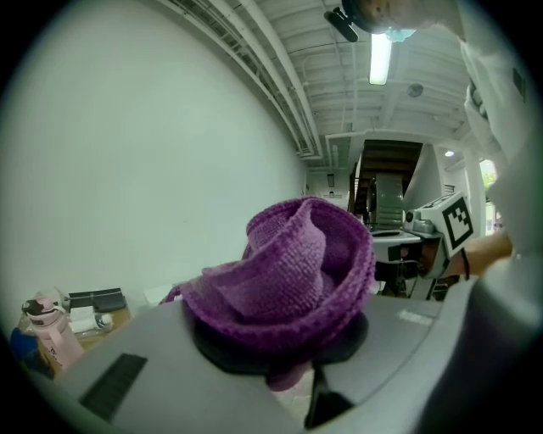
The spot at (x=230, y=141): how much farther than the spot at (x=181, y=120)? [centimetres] 42.5 cm
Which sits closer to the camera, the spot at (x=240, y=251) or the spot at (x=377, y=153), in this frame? the spot at (x=240, y=251)
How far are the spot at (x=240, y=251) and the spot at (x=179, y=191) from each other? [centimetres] 80.4 cm
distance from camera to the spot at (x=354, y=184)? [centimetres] 373.5 cm
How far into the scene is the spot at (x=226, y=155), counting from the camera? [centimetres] 102.1 cm
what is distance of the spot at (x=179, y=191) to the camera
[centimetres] 70.4 cm
